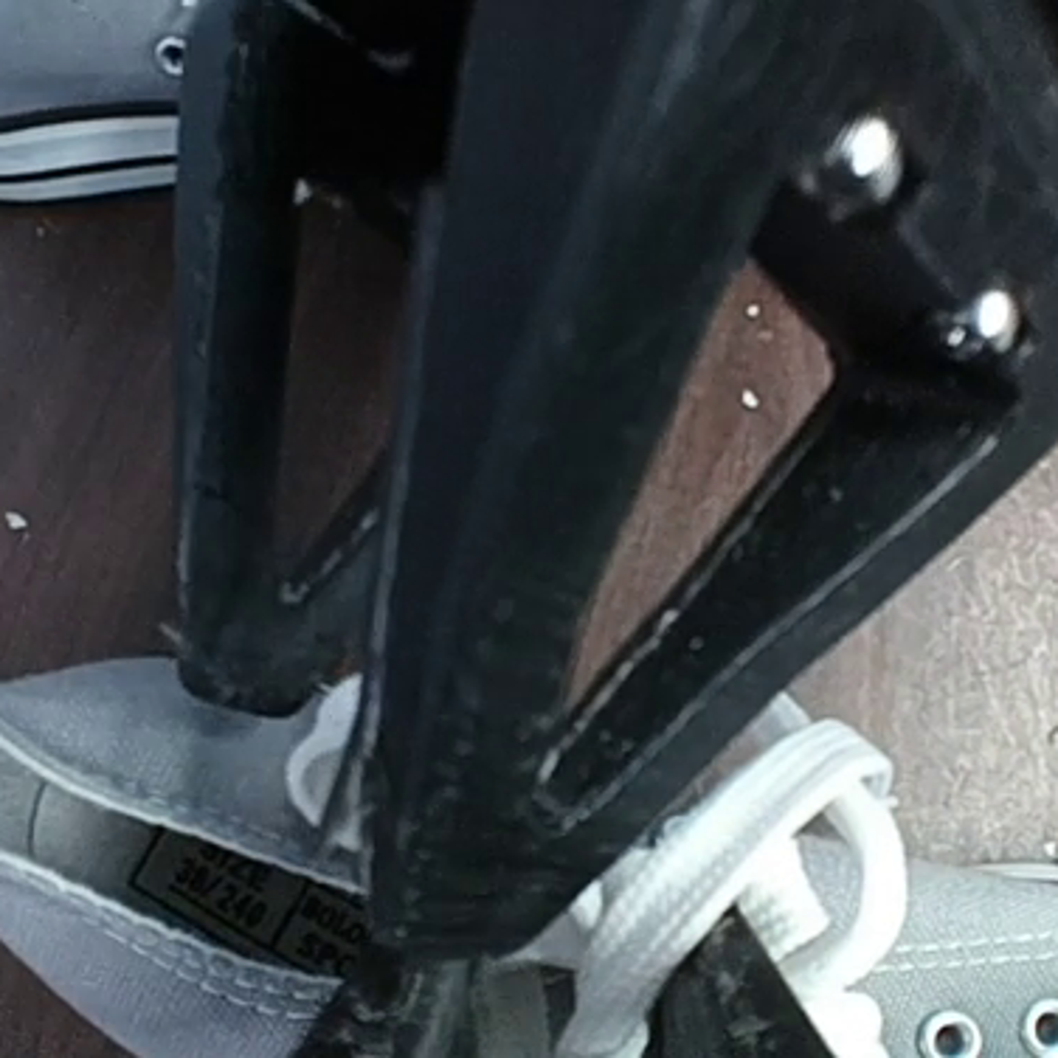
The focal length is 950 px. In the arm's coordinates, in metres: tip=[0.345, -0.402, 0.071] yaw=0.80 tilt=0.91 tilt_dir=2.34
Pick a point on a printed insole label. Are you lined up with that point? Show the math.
Printed insole label: pixel (265, 913)
Spot straight below the gripper: (565, 920)
Offset right in the image ≈ -0.041 m
Offset up in the image ≈ -0.002 m
Image right, in the arm's axes = (cos(yaw), sin(yaw)) = (cos(0.80), sin(0.80)) = (0.697, 0.717)
Image up, in the arm's axes = (-sin(yaw), cos(yaw)) = (-0.717, 0.697)
Move = offset right × image right + offset up × image up = -0.041 × (0.697, 0.717) + (-0.002) × (-0.717, 0.697) = (-0.027, -0.031) m
Target = tip + move = (0.345, -0.402) + (-0.027, -0.031) = (0.318, -0.433) m
Distance to move = √((-0.027)² + (-0.031)²) = 0.041 m
Lined up (within 0.02 m)? 0.041 ≥ 0.02, so no
